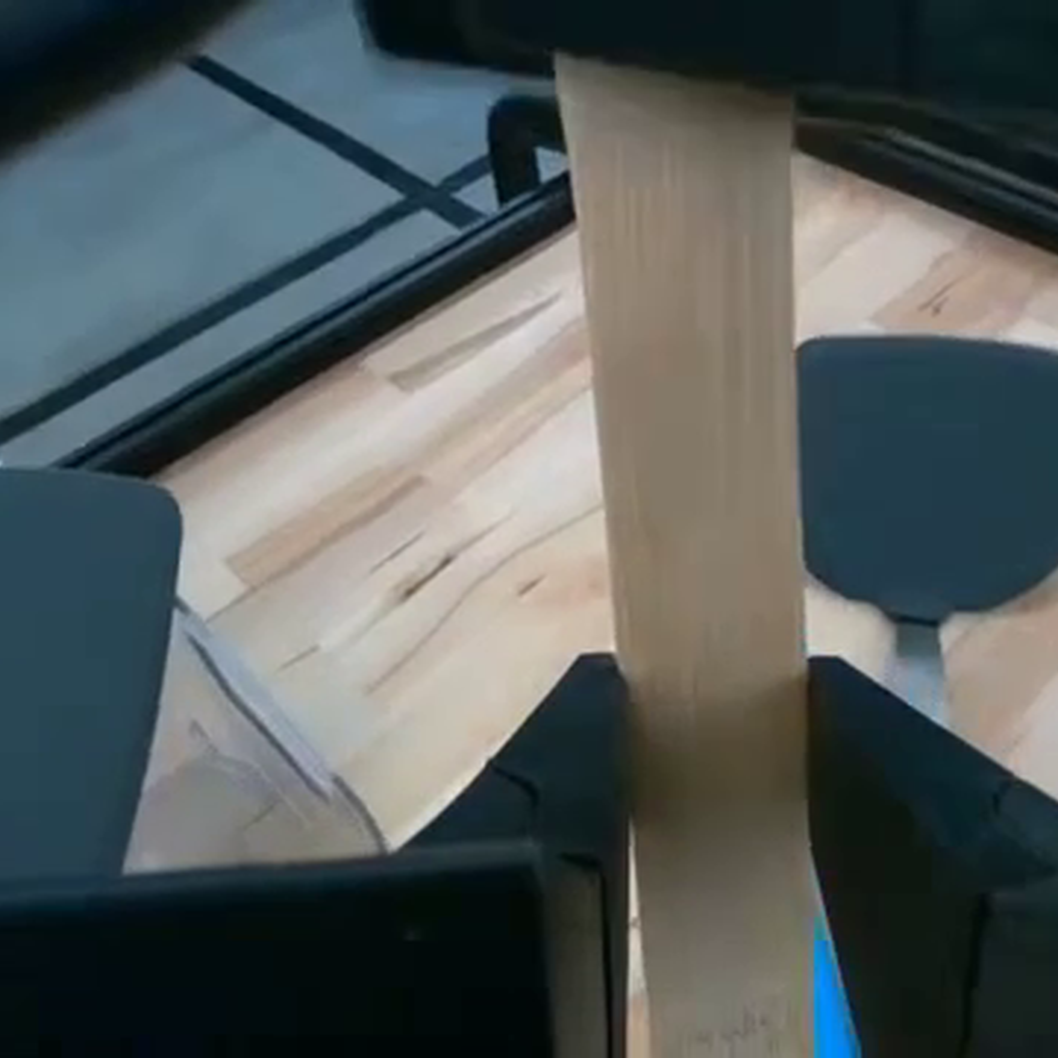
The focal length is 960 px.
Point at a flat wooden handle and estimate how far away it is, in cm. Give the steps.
Location: (706, 706)
Edges: (609, 557), (799, 551)
Span in the image = sqrt((799 - 609)^2 + (557 - 551)^2) = 190 px
True span ≈ 1.9 cm
Distance = focal length * true span / span in the image = 960 * 1.9 / 190 = 9.6 cm
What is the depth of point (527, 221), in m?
0.540
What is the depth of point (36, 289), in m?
2.113
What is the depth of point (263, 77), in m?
2.688
